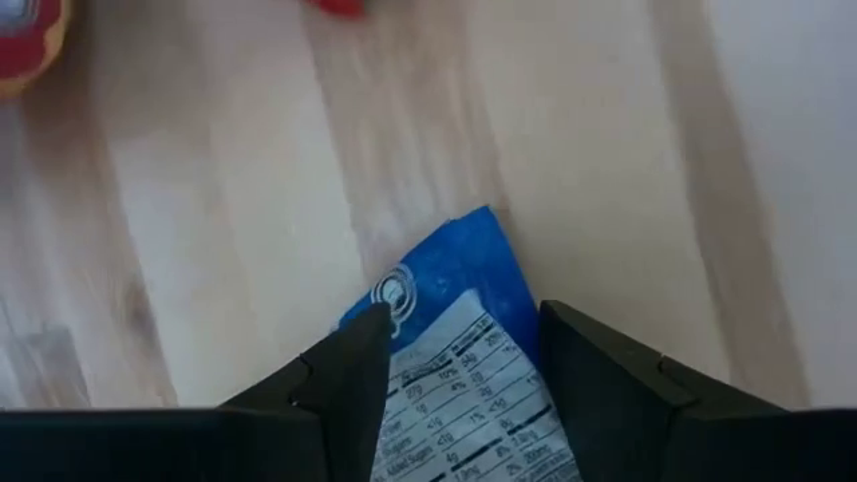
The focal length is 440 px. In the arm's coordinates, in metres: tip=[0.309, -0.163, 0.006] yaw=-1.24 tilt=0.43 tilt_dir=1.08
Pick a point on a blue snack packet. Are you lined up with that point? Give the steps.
Blue snack packet: pixel (462, 362)
Going straight down, the gripper lands at: (471, 320)
Offset right in the image: about -0.003 m
Offset up in the image: about -0.012 m
Image right, in the arm's axes = (cos(yaw), sin(yaw)) = (cos(-1.24), sin(-1.24)) = (0.325, -0.946)
Image up, in the arm's axes = (-sin(yaw), cos(yaw)) = (0.946, 0.325)
Move = offset right * image right + offset up * image up = -0.003 * (0.325, -0.946) + (-0.012) * (0.946, 0.325) = (-0.012, -0.001) m
New position = tip + move = (0.309, -0.163) + (-0.012, -0.001) = (0.297, -0.164) m
Length of the move = sqrt((-0.012)^2 + (-0.001)^2) = 0.012 m
Lined up (within 0.02 m)? 0.012 < 0.02, so yes
